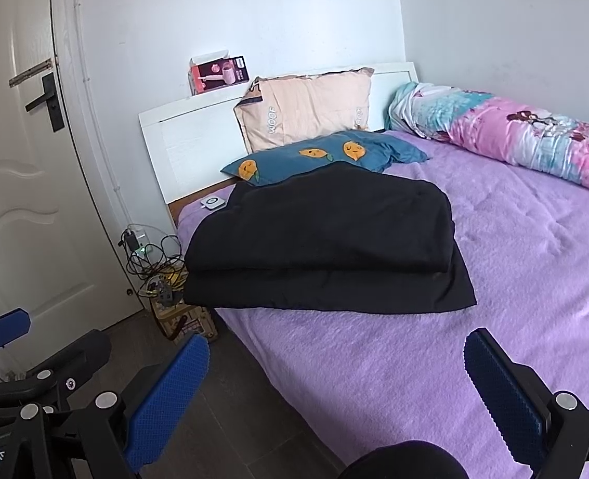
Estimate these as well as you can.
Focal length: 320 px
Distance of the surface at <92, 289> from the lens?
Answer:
roughly 1212 mm
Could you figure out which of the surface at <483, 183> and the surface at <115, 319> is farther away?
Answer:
the surface at <115, 319>
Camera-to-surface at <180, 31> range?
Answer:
roughly 1011 mm
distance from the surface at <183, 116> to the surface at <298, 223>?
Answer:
roughly 764 mm
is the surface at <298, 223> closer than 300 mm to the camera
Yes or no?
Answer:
no
